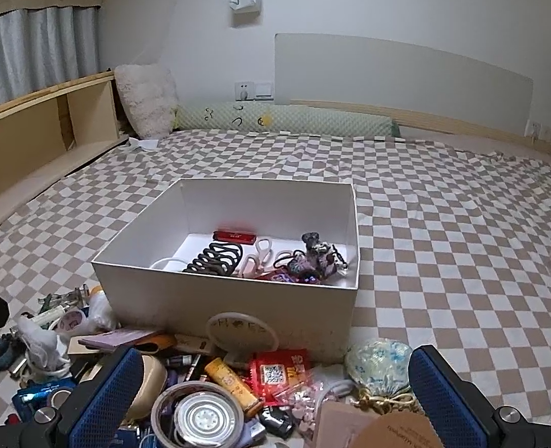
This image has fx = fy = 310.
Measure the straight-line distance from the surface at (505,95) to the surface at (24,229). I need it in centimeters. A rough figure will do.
Approximately 178 centimeters

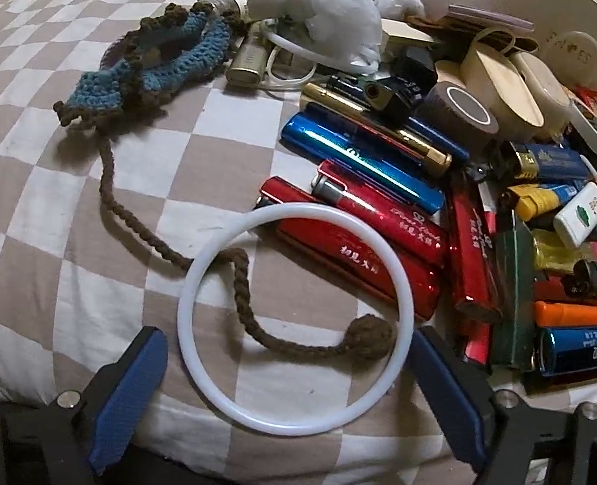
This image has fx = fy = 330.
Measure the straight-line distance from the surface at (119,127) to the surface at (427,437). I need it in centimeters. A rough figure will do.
Approximately 19 centimeters

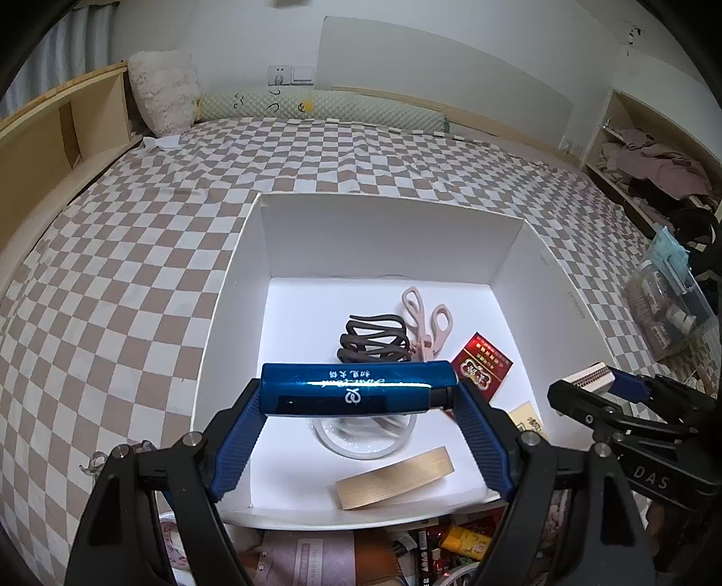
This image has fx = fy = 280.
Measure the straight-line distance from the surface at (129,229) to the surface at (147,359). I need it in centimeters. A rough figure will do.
Approximately 26 centimeters

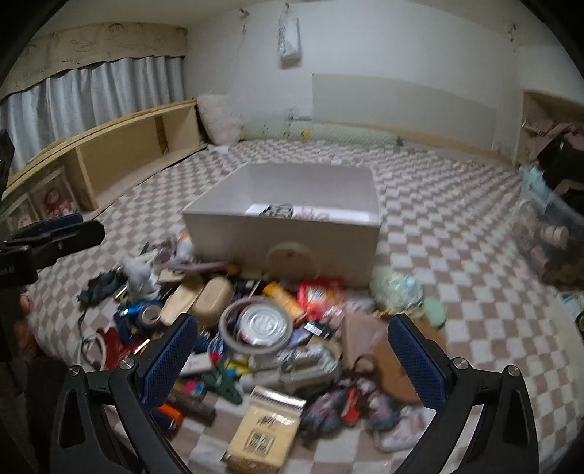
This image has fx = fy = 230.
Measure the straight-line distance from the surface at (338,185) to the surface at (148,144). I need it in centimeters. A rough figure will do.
Approximately 110 centimeters

